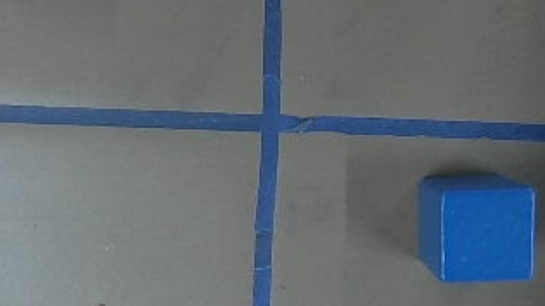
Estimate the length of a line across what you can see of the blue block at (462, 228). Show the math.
True size: about 5.8 cm
Opposite edges: (421, 228), (533, 228)
Apparent size = 533 - 421 = 112 px
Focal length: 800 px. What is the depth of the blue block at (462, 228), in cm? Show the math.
Depth = focal length * true size / apparent size = 800 * 5.8 / 112 = 41.4 cm
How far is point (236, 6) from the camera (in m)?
0.439
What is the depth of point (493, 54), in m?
0.446
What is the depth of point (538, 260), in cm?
46.6
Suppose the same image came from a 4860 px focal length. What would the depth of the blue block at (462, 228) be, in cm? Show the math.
Depth = focal length * true size / apparent size = 4860 * 5.8 / 112 = 251.7 cm
